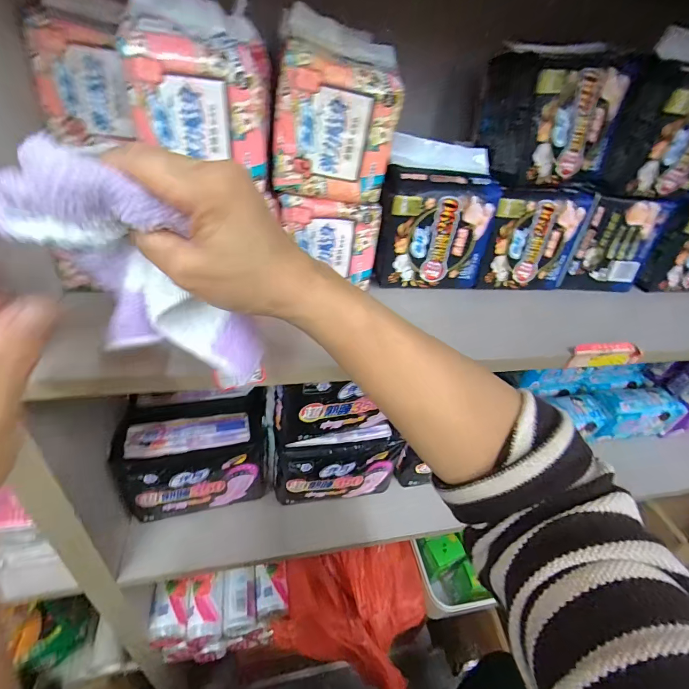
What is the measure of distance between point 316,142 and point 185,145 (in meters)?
0.101

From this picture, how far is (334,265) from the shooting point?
37.6 centimetres

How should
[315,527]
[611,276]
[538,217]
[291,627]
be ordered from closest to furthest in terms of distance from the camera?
[538,217] → [611,276] → [315,527] → [291,627]

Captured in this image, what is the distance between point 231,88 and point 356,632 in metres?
0.751

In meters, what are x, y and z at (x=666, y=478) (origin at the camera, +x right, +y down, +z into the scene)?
(0.805, 0.335, 0.935)

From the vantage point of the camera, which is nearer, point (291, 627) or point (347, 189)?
point (347, 189)

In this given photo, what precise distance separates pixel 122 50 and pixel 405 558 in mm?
802

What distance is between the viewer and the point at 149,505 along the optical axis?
461 mm

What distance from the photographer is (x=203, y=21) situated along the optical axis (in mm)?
277

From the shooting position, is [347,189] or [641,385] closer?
[347,189]

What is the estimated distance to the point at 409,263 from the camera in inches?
15.70

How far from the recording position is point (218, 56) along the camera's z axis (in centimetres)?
25.7

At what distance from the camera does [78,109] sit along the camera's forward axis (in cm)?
31.1

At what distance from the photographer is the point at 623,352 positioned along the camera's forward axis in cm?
37.2

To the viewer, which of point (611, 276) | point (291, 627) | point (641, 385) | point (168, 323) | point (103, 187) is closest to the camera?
point (103, 187)

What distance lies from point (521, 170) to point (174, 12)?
0.326 metres

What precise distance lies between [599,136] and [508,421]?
339mm

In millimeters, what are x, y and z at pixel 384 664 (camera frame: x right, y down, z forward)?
(66, 520, 609)

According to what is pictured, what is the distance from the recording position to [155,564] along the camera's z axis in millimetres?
470

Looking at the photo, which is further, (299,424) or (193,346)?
(299,424)

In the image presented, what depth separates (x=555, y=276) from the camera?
44.9cm

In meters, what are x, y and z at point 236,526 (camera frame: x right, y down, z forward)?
(-0.148, 0.252, 0.517)

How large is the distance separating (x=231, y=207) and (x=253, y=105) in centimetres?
14.7
